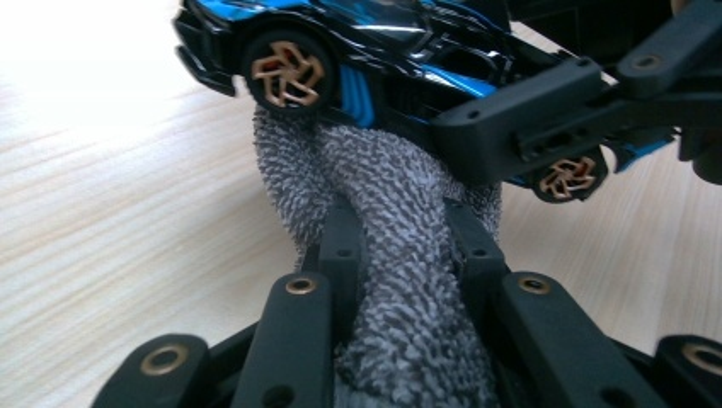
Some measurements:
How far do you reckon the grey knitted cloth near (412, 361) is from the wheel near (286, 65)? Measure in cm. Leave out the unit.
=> 7.2
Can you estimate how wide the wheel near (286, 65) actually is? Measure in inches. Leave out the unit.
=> 0.9
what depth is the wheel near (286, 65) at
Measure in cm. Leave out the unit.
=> 9.0
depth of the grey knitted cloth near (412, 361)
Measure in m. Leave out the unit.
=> 0.054
